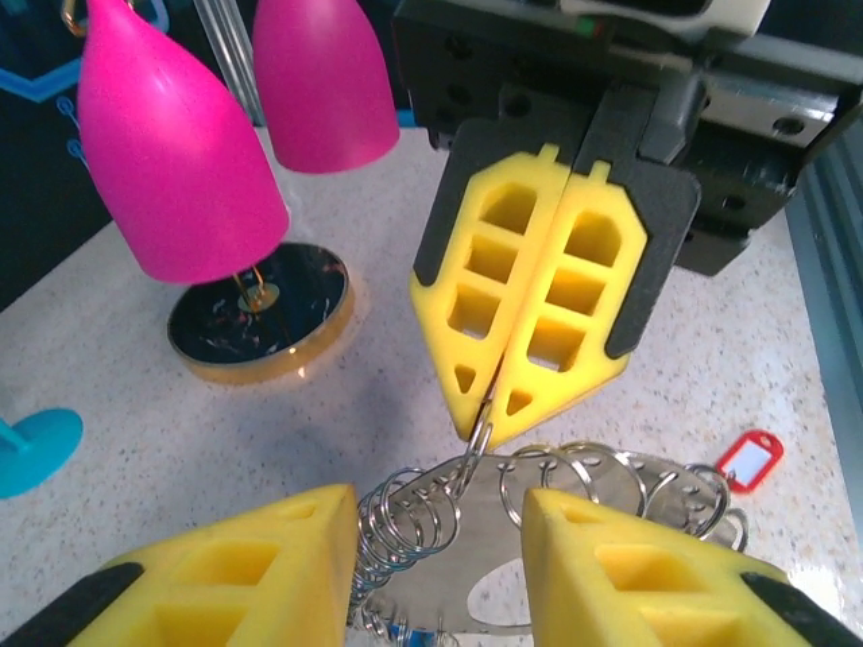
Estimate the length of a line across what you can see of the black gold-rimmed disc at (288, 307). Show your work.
Actual span ≈ 14.4 cm
Edge pixels: (181, 358), (348, 279)
Apparent span = √((348 - 181)² + (358 - 279)²) = 185 px
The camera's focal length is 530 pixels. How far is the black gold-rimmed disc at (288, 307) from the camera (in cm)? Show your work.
Distance = focal length × actual span / apparent span = 530 × 14.4 / 185 = 41.3 cm
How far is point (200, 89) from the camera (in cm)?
22.6
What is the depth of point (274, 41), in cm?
28.2
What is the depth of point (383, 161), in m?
0.621
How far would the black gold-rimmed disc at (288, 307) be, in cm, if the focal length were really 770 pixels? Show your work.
Distance = focal length × actual span / apparent span = 770 × 14.4 / 185 = 59.9 cm
